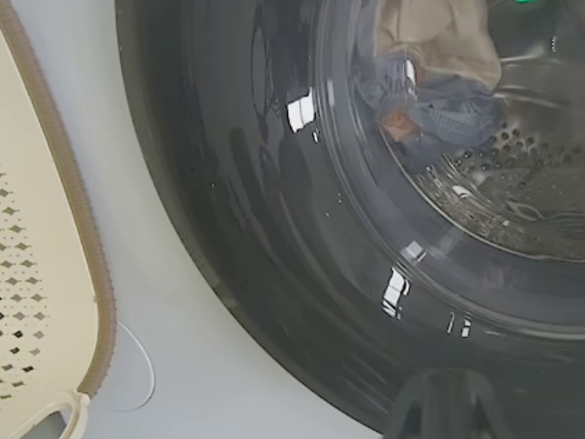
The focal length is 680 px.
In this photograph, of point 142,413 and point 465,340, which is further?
point 142,413

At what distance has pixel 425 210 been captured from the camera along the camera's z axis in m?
0.42

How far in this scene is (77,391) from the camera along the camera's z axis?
46.5cm

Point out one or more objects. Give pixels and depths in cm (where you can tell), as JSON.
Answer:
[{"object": "clothes", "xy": [424, 51]}, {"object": "cream perforated basket", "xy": [37, 122], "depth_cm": 45.7}]

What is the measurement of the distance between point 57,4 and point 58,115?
0.219ft

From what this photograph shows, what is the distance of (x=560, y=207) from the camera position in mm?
379

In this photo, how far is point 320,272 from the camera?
39.6 centimetres

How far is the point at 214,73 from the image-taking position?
369 millimetres

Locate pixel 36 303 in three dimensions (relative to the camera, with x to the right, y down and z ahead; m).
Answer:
(-0.165, 0.057, 0.496)

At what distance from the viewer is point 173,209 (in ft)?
1.34

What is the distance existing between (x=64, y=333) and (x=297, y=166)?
8.24 inches

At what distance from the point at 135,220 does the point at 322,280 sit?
0.14 metres

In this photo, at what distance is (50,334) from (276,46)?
0.839ft

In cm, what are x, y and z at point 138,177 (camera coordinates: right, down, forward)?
(-9.3, -2.5, 46.2)

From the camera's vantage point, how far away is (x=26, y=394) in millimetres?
466

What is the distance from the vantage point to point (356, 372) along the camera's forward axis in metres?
0.40
